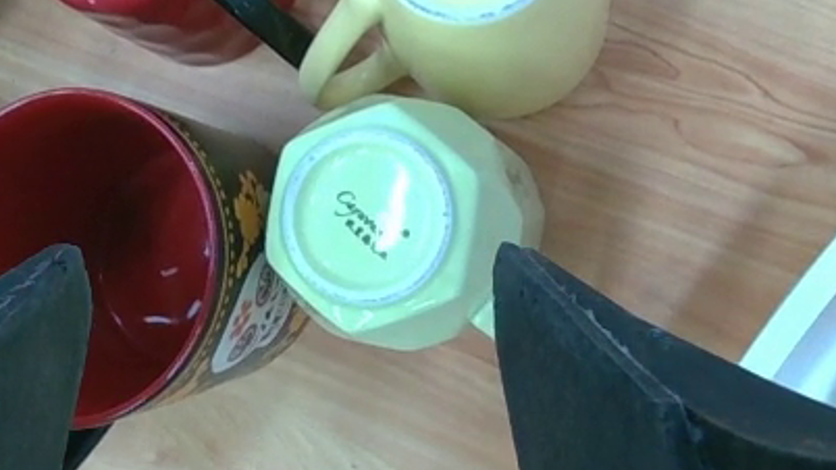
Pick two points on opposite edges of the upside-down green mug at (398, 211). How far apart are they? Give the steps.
Real size: about 7.0 cm
Opposite edges: (312, 313), (473, 123)
Apparent size = sqrt((473 - 312)^2 + (313 - 123)^2) = 249 px
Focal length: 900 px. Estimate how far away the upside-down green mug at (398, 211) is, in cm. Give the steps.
Depth = focal length * real size / apparent size = 900 * 7.0 / 249 = 25.3 cm
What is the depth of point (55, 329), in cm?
12.5
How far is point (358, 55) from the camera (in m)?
0.353
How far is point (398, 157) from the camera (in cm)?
24.2
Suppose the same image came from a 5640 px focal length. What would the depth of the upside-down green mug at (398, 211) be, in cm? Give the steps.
Depth = focal length * real size / apparent size = 5640 * 7.0 / 249 = 158.6 cm
